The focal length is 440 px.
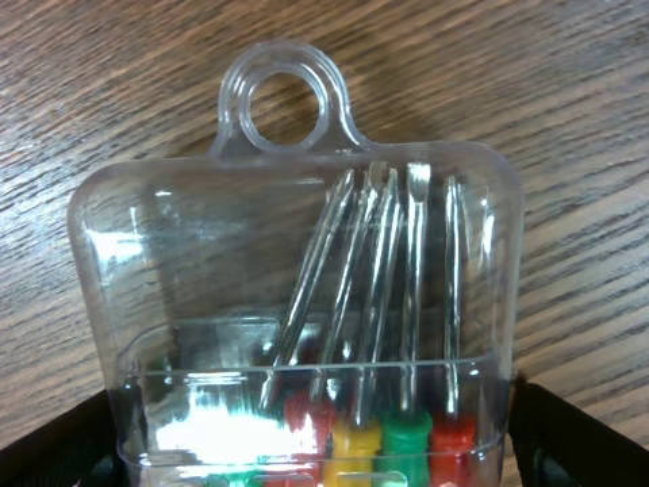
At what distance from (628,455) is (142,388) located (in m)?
0.082

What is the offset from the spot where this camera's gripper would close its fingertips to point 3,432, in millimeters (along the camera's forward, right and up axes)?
(12, -79, -11)

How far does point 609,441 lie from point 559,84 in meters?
0.059

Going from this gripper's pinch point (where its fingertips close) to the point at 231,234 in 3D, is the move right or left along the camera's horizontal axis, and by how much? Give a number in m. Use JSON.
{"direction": "left", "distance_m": 0.019}

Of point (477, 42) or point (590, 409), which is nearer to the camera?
point (477, 42)

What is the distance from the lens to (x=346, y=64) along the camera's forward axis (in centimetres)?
7.7

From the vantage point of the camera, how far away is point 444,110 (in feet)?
0.257

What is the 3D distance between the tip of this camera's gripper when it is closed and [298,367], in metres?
0.019

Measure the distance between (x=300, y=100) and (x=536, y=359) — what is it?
7.2 cm

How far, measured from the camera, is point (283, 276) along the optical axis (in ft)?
0.274

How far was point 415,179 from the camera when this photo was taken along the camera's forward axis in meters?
0.080

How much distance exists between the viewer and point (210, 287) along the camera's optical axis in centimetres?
8.6

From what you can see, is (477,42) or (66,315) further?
(66,315)

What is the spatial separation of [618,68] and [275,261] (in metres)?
0.070

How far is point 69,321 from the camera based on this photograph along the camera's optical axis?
0.096 meters

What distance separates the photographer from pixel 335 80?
0.078 metres

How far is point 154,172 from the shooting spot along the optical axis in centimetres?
8.4

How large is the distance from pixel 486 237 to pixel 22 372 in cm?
10.6

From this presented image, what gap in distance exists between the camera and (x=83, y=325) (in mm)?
96

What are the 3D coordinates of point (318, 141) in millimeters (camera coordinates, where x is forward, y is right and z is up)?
(80, -1, 19)

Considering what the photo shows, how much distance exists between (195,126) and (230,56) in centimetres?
1.4

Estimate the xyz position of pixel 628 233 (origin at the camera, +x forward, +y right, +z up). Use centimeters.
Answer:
(8.3, 5.9, 0.2)

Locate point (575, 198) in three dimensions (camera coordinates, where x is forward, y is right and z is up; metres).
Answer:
(0.082, 0.047, 0.009)
